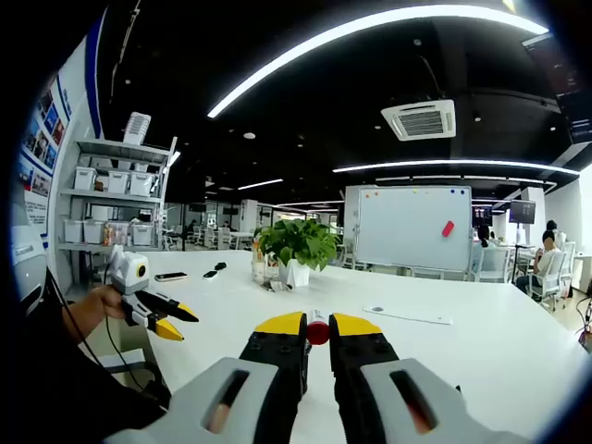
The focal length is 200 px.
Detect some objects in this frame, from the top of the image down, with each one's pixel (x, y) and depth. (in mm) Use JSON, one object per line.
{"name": "ceiling air conditioner", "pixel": [435, 119], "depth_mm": 1850}
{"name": "whiteboard", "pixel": [425, 227], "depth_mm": 1200}
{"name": "green potted plant", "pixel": [300, 246], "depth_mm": 769}
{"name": "smartphone", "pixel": [162, 277], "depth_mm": 651}

